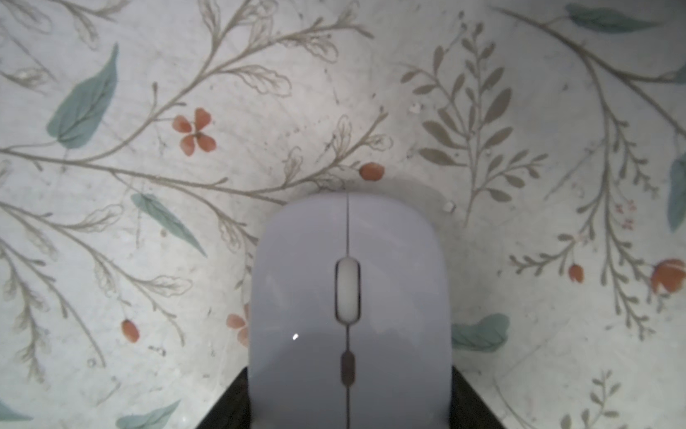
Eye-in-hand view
So how far away from us is the spot at (406, 37) in this picture? Answer: 86 millimetres
What is the depth value of the spot at (288, 131)? Answer: 89 millimetres
What depth would a depth sensor at the camera report for the spot at (457, 151)? Answer: 89 millimetres
From where this photo was taken, how far away is the spot at (300, 186)? Answer: 91 millimetres
